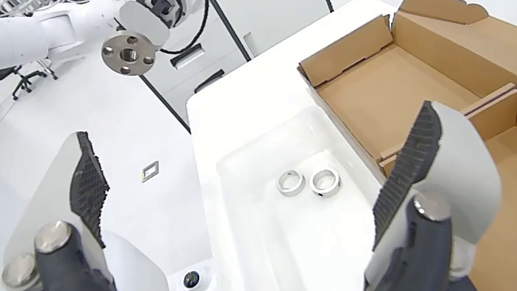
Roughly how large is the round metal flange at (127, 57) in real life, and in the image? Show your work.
Real span ≈ 4.9 cm
Edges: (123, 74), (133, 32)
Span in the image = √((133 - 123)² + (74 - 32)²) = 43 px
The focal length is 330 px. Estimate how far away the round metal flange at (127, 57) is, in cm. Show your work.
Depth = focal length · real span / span in the image = 330 · 4.9 / 43 = 37.6 cm
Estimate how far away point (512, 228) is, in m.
0.367
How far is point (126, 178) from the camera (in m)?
1.922
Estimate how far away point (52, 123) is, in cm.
311.3
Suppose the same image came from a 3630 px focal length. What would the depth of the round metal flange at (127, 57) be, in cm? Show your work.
Depth = focal length · real span / span in the image = 3630 · 4.9 / 43 = 413.7 cm
